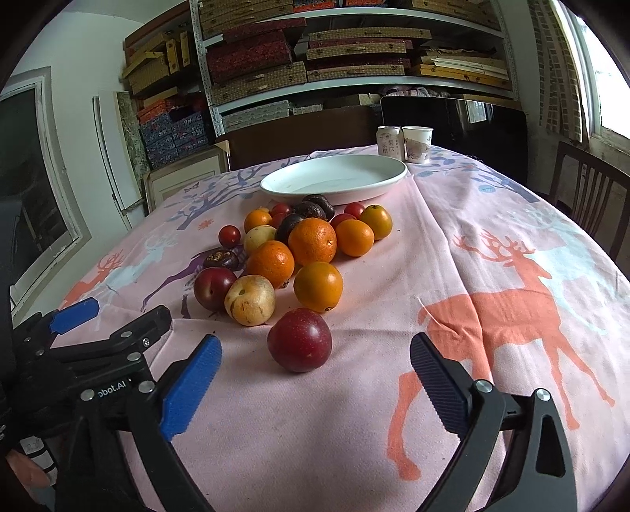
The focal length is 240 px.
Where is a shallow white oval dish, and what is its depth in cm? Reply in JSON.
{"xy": [334, 177], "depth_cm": 45.5}
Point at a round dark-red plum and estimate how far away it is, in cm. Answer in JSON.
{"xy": [299, 339], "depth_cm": 13.0}
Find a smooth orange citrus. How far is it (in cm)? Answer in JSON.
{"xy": [318, 286], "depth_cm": 17.5}
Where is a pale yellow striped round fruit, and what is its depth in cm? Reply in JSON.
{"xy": [250, 300], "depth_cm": 17.3}
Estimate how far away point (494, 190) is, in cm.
30.9
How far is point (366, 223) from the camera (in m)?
0.245
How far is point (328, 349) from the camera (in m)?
0.135
